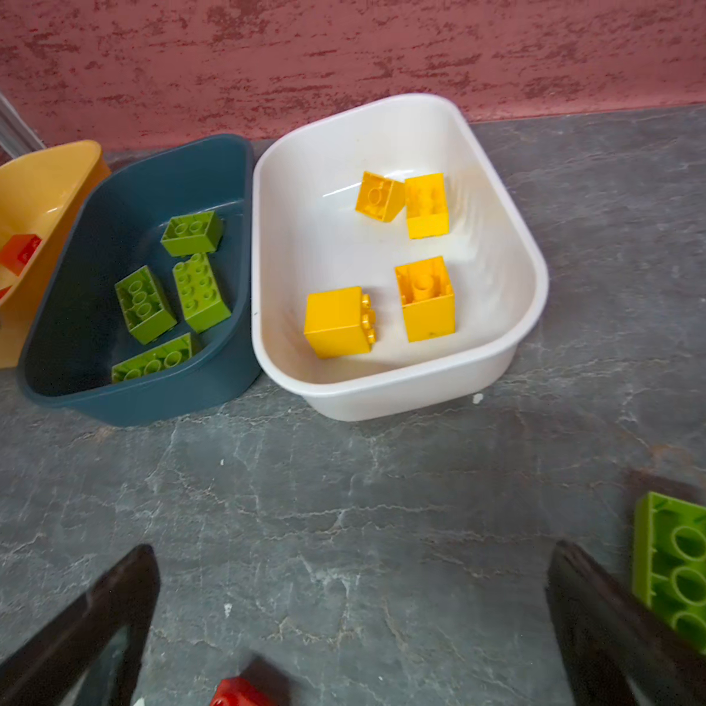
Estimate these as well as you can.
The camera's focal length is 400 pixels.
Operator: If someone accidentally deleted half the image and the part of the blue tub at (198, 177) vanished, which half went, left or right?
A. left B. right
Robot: A. left
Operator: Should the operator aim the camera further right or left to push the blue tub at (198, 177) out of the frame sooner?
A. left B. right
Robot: B. right
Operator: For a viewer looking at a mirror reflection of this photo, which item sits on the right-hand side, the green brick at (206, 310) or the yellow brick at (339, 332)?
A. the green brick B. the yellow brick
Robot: A. the green brick
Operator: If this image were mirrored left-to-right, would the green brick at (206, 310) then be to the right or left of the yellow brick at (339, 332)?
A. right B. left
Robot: A. right
